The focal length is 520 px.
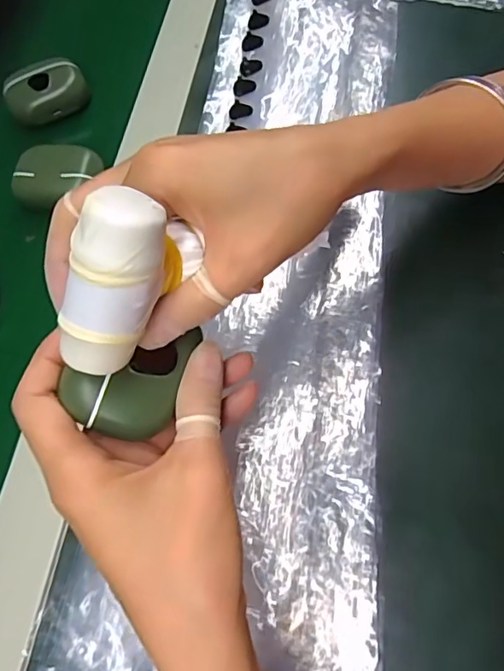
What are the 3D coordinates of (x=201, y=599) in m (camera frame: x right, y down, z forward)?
(-0.014, 0.080, 0.176)

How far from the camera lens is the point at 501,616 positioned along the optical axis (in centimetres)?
26.0

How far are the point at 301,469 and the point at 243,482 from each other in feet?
0.105

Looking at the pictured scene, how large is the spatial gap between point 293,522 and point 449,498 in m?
0.084

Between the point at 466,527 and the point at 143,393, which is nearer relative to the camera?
the point at 143,393

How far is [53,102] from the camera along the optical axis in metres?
0.384

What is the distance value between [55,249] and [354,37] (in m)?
0.311

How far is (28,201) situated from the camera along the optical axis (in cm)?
36.5

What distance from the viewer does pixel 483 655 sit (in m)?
0.256

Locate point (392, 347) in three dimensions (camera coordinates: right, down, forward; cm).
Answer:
(8.7, 0.4, 30.8)

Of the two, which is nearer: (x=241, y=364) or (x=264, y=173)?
(x=264, y=173)

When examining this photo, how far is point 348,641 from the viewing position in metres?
0.266

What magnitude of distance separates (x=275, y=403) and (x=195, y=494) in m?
0.122

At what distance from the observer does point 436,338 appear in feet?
1.014

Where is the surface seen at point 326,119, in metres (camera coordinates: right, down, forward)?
(0.058, -0.161, 0.362)

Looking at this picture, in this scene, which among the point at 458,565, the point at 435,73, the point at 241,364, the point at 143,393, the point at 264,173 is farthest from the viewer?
the point at 435,73

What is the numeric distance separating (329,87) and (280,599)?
0.329 m

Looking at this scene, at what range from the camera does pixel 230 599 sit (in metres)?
0.181

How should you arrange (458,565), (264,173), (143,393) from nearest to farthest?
(264,173) < (143,393) < (458,565)

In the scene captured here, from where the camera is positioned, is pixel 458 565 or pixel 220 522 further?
pixel 458 565

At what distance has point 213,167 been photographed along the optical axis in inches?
6.89

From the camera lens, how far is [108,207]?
150mm

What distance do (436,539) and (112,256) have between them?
0.223 meters
